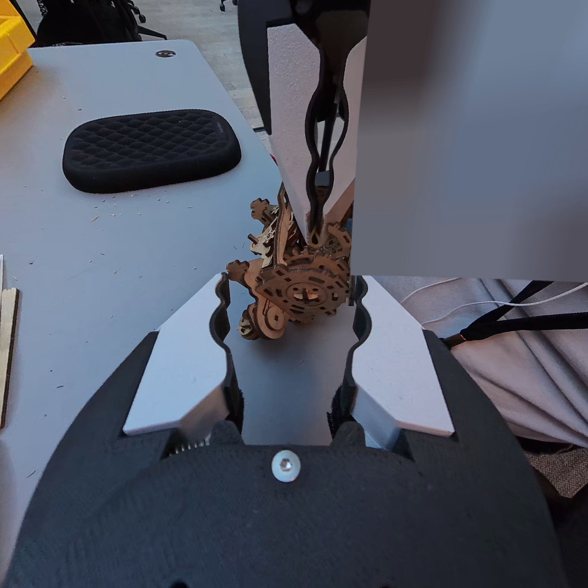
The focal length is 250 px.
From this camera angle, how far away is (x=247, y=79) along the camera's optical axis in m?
2.196

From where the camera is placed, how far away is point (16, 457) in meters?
0.137

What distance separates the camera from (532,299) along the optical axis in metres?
0.177

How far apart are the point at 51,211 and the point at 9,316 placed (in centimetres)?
11.5

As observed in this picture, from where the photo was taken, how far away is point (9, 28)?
340mm

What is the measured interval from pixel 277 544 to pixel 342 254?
0.133m

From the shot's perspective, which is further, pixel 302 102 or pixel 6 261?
pixel 6 261

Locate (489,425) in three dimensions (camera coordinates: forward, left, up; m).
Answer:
(0.060, -0.048, -0.032)

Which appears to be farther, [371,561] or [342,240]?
[342,240]

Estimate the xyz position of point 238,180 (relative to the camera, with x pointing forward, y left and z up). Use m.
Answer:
(0.277, 0.062, 0.128)

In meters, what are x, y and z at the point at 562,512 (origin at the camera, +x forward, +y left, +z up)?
(0.228, -0.248, -0.202)

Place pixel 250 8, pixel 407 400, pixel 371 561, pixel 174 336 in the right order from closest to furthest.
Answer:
1. pixel 371 561
2. pixel 407 400
3. pixel 174 336
4. pixel 250 8

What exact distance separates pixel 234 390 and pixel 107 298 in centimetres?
17.0

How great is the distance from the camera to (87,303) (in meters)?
0.189

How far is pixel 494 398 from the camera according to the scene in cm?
22.0

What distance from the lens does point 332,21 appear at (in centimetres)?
11.7

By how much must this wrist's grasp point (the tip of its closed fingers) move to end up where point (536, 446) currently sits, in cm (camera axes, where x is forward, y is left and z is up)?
(17.3, -32.1, -21.5)

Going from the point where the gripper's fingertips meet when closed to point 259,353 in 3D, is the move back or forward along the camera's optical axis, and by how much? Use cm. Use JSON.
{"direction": "forward", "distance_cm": 2.4}

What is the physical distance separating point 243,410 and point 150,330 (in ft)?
0.295

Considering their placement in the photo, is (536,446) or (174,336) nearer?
(174,336)

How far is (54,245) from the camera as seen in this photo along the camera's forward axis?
0.215 m

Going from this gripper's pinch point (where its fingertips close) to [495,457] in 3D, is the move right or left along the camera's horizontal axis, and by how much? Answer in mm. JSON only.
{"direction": "right", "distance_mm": 45}

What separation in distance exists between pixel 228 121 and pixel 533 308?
398mm

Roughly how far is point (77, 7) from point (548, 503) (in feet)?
8.085

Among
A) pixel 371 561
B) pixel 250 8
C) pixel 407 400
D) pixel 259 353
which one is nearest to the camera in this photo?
pixel 371 561

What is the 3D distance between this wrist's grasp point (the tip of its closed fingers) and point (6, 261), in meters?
0.242

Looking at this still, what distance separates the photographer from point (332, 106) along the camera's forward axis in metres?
0.146
